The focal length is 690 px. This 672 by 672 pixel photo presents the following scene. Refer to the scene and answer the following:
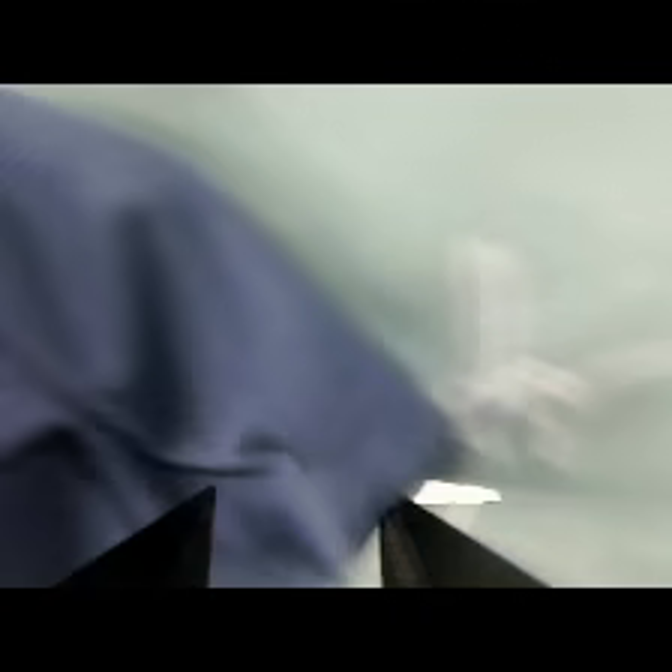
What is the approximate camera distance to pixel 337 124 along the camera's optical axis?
138mm

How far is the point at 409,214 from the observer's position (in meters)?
0.138

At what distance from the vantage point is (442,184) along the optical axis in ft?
0.432

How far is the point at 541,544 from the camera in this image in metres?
0.164

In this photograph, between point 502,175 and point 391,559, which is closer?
point 502,175

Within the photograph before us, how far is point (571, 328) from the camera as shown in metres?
0.132

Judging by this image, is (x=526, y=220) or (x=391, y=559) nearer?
(x=526, y=220)

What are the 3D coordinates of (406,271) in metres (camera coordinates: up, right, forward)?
(0.022, 0.024, 0.147)

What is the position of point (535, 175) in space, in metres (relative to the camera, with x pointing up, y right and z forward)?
(0.035, 0.043, 0.122)

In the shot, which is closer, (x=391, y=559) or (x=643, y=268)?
(x=643, y=268)

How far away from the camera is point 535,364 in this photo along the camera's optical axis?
0.141 meters

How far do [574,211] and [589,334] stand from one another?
0.96 inches

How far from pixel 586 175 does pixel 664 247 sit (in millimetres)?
18

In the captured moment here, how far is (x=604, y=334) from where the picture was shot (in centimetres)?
13.0

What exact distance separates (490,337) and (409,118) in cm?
4.7

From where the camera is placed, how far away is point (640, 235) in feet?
0.387

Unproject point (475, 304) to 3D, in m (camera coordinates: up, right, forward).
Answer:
(0.014, 0.038, 0.141)

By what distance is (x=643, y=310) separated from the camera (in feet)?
0.406

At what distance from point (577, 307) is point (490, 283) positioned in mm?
17

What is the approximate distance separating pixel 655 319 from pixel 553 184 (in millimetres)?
30
